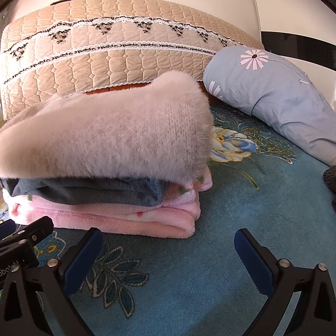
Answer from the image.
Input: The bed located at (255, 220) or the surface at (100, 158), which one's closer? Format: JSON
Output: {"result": "surface at (100, 158)"}
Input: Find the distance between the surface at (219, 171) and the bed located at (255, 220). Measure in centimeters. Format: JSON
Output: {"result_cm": 11.2}
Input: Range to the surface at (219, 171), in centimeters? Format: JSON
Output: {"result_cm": 26.0}
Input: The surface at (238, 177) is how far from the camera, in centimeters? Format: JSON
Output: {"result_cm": 24.3}
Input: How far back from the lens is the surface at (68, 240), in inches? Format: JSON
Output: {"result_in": 5.5}
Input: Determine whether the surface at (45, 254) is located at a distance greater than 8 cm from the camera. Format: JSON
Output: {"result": true}
